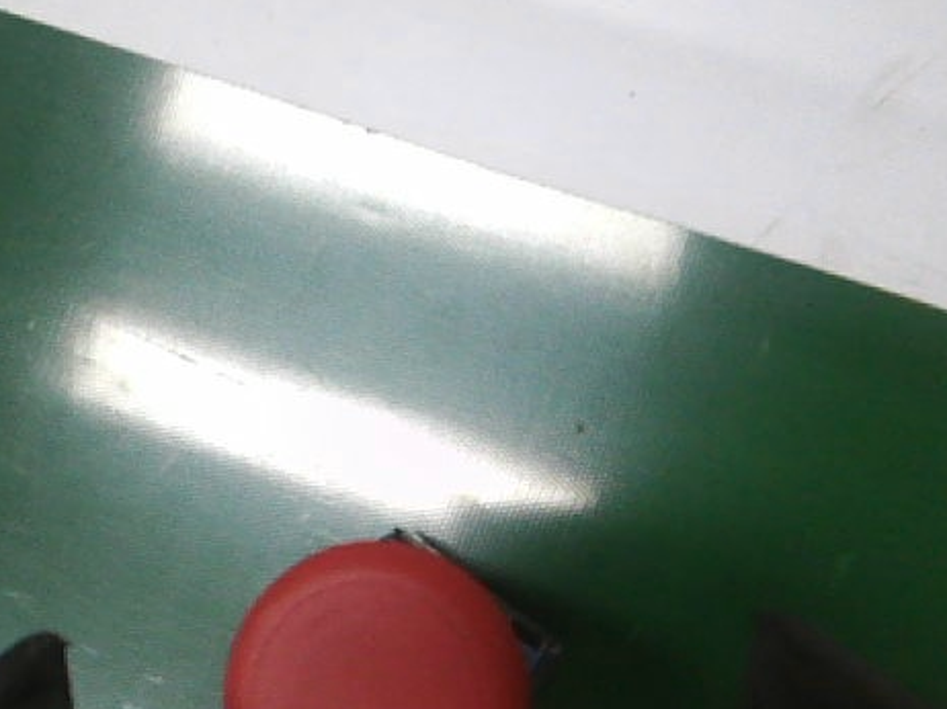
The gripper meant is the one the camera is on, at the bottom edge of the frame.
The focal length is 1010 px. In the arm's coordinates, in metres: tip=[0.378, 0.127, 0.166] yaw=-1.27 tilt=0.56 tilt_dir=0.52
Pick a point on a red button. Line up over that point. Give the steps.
Red button: pixel (378, 685)
Where the gripper would land: (434, 699)
Error right in the picture ≈ -0.007 m
Error up in the picture ≈ 0.002 m
Picture right, in the arm's axes = (cos(yaw), sin(yaw)) = (cos(-1.27), sin(-1.27)) = (0.296, -0.955)
Picture up, in the arm's axes = (-sin(yaw), cos(yaw)) = (0.955, 0.296)
Move = error right · picture right + error up · picture up = -0.007 · (0.296, -0.955) + 0.002 · (0.955, 0.296) = (0.000, 0.007) m
New position = tip + move = (0.378, 0.127) + (0.000, 0.007) = (0.378, 0.134) m
Distance to move = √(0.000² + 0.007²) = 0.007 m
Already lined up (within 0.02 m)? 0.007 < 0.02, so yes
